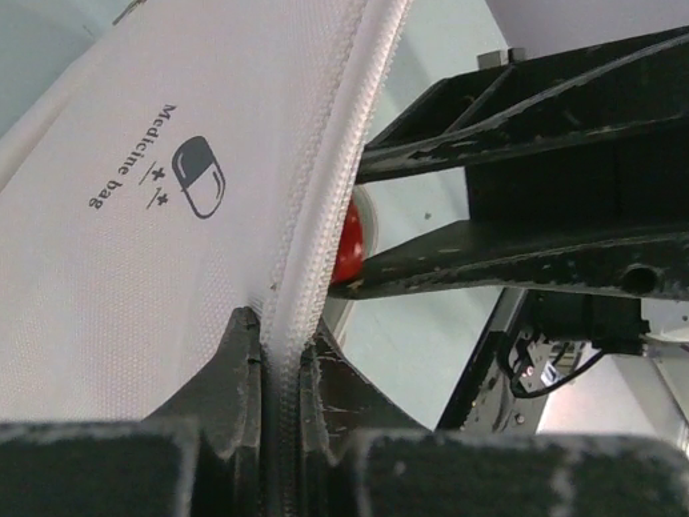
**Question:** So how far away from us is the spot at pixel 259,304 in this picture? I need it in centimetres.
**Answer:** Somewhere near 12.8 centimetres.

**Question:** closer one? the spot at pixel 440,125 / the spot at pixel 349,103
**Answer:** It's the spot at pixel 349,103.

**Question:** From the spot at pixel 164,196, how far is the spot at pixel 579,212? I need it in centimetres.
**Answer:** That's roughly 13.0 centimetres.

